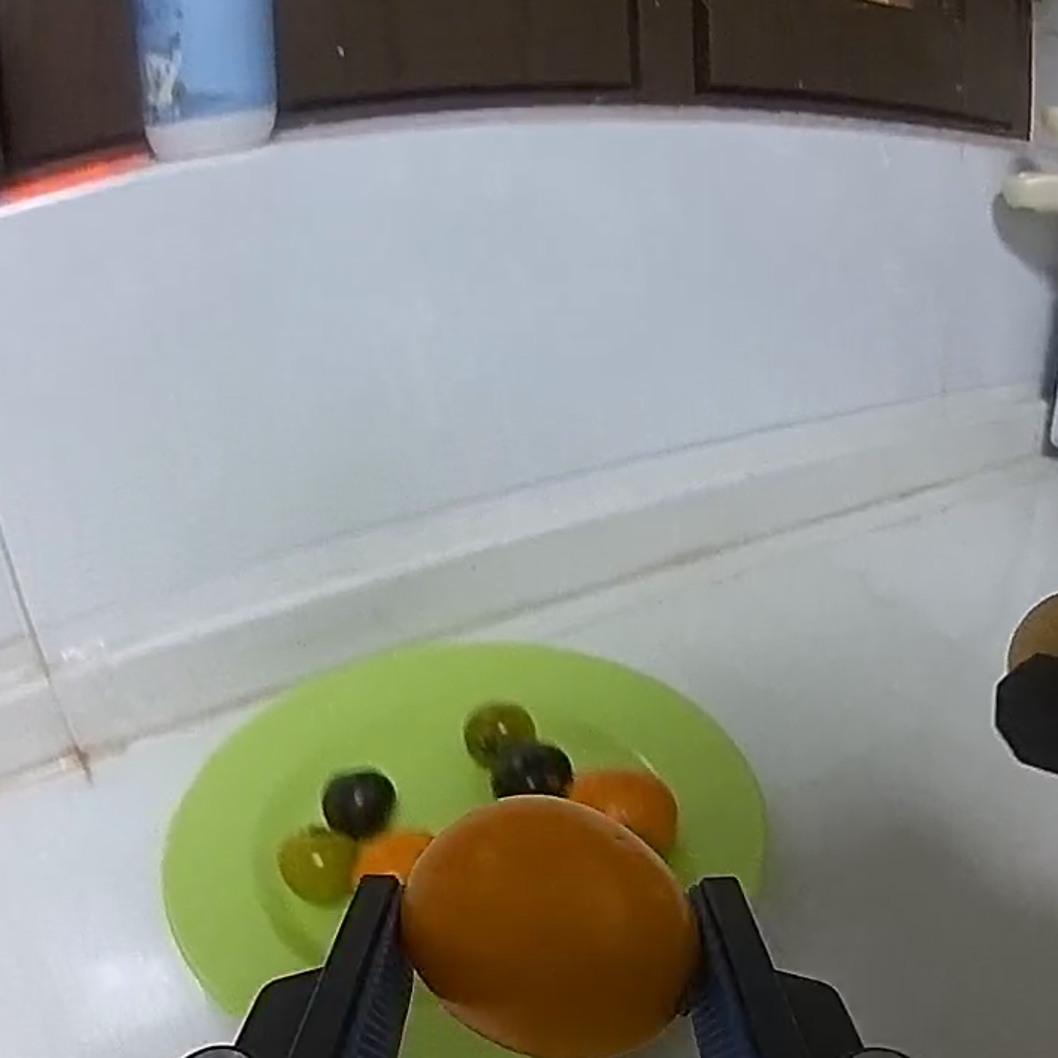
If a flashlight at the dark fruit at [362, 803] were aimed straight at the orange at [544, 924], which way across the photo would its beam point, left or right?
right
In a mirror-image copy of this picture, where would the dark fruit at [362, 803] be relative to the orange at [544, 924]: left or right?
right
